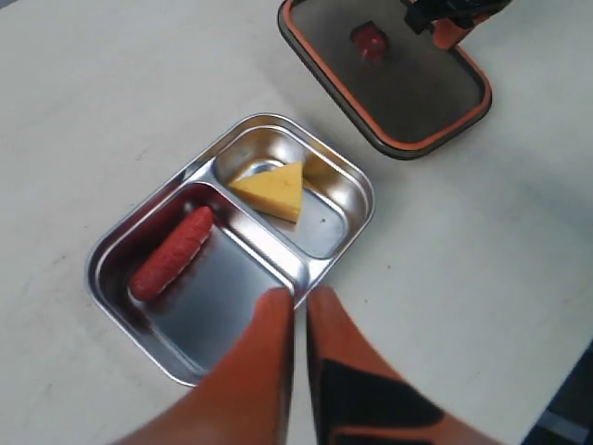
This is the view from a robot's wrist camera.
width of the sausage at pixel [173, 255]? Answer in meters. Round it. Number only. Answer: 0.03
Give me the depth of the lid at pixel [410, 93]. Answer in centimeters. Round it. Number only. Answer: 51
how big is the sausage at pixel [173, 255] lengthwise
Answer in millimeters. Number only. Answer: 95
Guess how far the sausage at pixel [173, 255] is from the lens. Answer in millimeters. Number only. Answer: 386
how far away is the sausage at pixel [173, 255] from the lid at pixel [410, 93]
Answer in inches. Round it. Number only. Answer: 12
